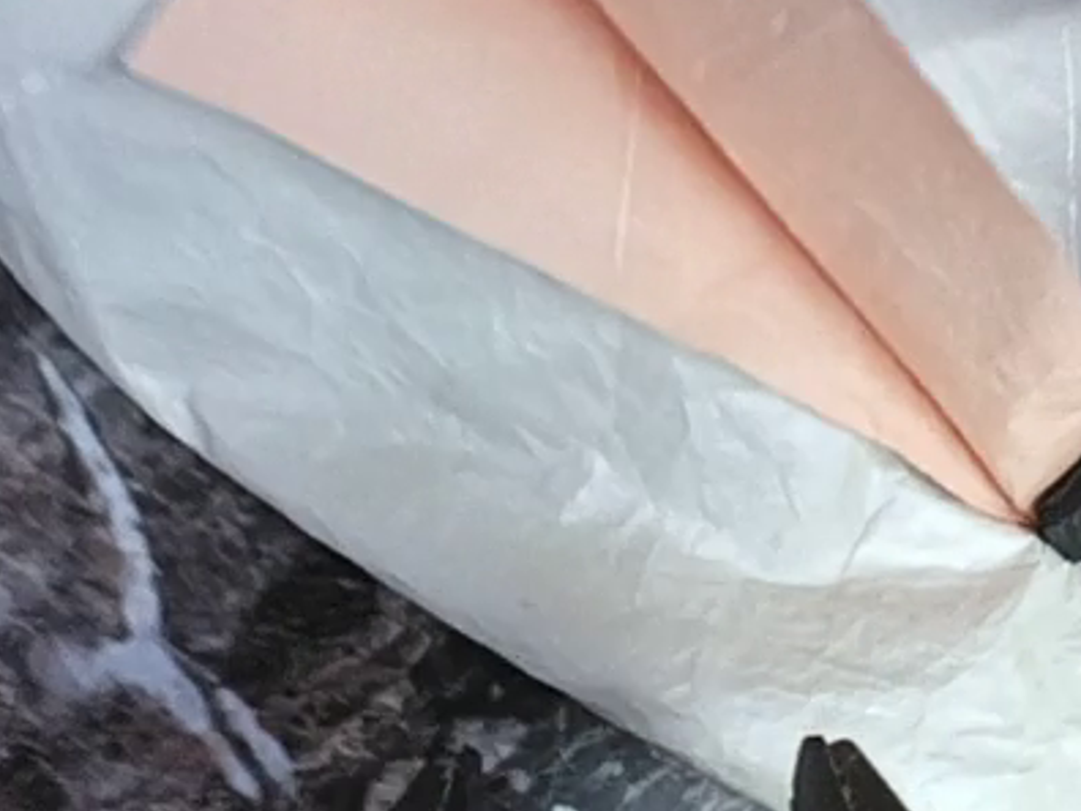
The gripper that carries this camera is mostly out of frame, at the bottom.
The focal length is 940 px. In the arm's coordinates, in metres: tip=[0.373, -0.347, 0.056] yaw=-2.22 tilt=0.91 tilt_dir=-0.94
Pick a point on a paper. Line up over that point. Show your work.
Paper: pixel (681, 547)
Spot straight below the gripper: (556, 766)
Gap right in the picture ≈ 0.017 m
Gap up in the picture ≈ 0.033 m
Picture right, in the arm's axes = (cos(yaw), sin(yaw)) = (cos(-2.22), sin(-2.22)) = (-0.605, -0.797)
Picture up, in the arm's axes = (-sin(yaw), cos(yaw)) = (0.797, -0.605)
Move = gap right * picture right + gap up * picture up = 0.017 * (-0.605, -0.797) + 0.033 * (0.797, -0.605) = (0.016, -0.034) m
Goal = tip + move = (0.373, -0.347) + (0.016, -0.034) = (0.389, -0.381) m
Length of the move = sqrt(0.016^2 + (-0.034)^2) = 0.038 m
Lined up already (within 0.02 m)? 0.038 >= 0.02, so no
